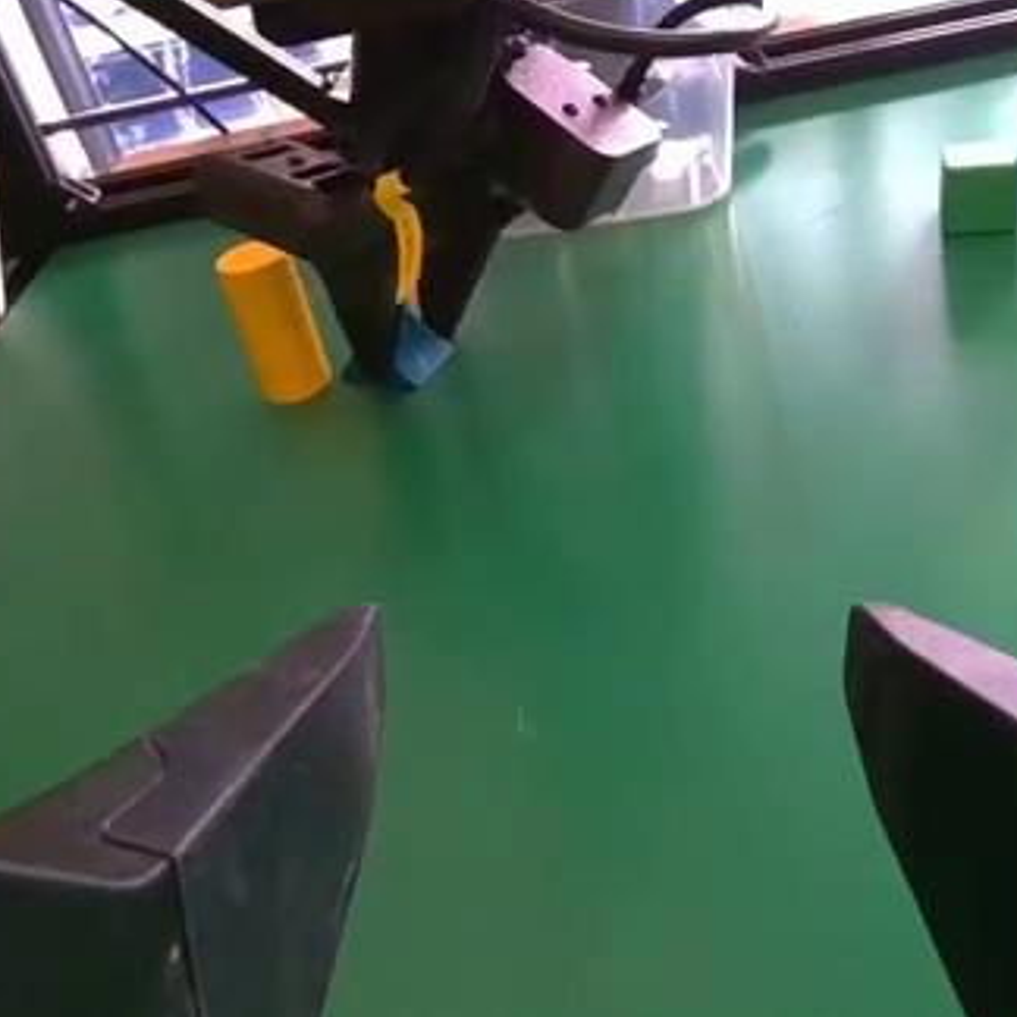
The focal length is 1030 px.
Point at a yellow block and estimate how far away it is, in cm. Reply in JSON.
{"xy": [255, 290], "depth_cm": 40.0}
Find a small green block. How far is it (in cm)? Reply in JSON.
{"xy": [984, 164], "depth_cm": 43.6}
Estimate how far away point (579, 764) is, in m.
0.258
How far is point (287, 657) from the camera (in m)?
0.092
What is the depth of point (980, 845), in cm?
8.1
